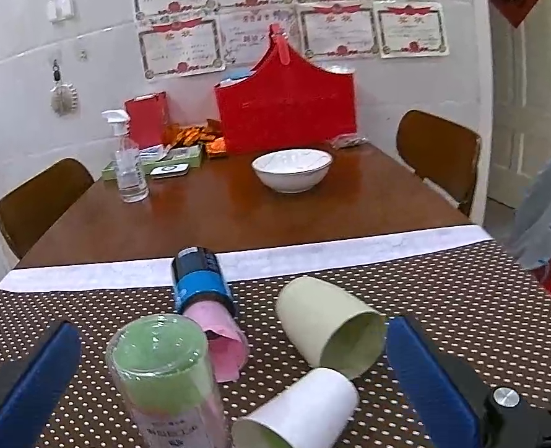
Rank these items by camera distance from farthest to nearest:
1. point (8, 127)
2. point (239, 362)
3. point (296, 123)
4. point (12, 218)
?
point (8, 127) > point (296, 123) > point (12, 218) > point (239, 362)

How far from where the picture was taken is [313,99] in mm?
1066

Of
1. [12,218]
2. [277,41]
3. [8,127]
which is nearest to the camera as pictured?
[12,218]

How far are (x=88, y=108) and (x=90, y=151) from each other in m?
0.162

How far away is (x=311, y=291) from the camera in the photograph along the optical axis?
37.1 centimetres

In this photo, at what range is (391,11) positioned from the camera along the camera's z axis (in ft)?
3.786

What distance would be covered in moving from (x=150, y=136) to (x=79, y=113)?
33.8cm

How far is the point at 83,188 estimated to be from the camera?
1.040 metres

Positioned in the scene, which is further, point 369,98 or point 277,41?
point 369,98

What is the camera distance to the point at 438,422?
0.080m

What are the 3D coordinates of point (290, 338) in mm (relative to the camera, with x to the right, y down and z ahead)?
(16, 115, 377)

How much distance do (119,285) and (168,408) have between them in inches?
13.87

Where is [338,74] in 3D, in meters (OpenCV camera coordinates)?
(0.191, -0.430, 1.041)

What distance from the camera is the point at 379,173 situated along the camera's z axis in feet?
2.825

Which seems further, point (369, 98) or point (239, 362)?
point (369, 98)

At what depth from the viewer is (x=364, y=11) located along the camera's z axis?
1.149 metres

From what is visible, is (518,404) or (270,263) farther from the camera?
(270,263)

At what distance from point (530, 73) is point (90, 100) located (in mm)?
2261

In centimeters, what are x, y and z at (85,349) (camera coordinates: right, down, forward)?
(-22.4, 15.3, 39.9)

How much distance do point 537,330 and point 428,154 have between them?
0.731m

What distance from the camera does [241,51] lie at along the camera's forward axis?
1176mm

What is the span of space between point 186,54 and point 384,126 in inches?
29.26

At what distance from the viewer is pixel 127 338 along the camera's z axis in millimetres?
230
